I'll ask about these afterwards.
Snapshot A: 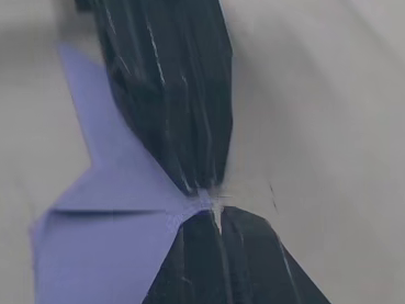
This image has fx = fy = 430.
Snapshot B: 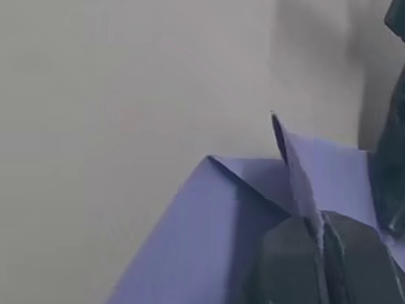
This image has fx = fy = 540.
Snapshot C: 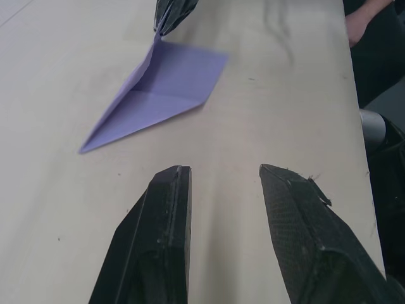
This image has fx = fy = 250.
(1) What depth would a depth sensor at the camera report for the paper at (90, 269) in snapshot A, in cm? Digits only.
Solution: 10
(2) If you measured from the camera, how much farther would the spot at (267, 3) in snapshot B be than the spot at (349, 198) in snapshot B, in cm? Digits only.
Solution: 3
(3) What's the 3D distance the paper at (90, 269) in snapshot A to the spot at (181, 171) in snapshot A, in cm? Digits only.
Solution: 4
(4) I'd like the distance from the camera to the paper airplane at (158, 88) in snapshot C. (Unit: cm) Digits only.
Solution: 22
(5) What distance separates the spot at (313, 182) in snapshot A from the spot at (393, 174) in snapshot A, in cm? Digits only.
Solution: 3
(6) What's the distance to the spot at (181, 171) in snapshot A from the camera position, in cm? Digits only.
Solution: 12
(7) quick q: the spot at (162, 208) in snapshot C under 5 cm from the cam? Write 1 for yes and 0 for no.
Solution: 0
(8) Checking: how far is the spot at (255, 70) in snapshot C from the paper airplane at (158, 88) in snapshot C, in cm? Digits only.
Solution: 9
